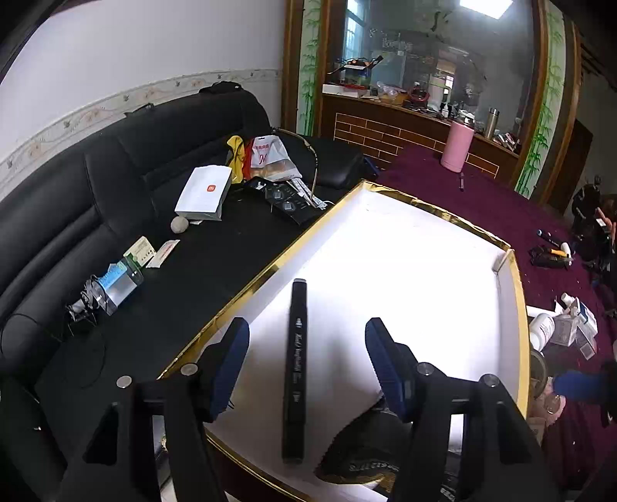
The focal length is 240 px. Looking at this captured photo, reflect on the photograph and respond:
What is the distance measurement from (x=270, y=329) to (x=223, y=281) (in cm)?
52.3

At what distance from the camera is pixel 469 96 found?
0.867m

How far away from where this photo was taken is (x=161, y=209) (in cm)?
74.2

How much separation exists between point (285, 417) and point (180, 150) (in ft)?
3.256

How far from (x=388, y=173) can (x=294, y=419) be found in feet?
1.483

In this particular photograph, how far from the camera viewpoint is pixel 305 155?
1.123m

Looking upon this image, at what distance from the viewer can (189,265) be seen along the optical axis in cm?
68.8

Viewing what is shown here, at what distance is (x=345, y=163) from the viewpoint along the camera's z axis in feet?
3.638

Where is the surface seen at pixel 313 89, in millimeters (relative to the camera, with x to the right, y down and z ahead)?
(35, -1115, 1267)

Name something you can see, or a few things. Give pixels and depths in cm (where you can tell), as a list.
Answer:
- dark packet (359,456)
- purple cloth (482,205): 41.6 cm
- black marker (295,367): 14.7 cm
- white box (204,193): 79.9 cm
- black sofa (116,185): 58.0 cm
- pink flask (457,145): 49.4 cm

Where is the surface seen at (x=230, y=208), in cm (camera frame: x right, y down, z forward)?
(-31.6, -20.8, 91.2)

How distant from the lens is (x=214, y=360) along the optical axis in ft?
0.273

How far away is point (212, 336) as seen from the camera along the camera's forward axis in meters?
0.138

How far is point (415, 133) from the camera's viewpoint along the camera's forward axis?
102.9 centimetres

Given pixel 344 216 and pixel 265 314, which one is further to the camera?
pixel 344 216

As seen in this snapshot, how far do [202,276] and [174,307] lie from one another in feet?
0.431

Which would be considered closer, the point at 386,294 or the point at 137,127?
the point at 386,294

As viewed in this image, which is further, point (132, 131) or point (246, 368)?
point (132, 131)
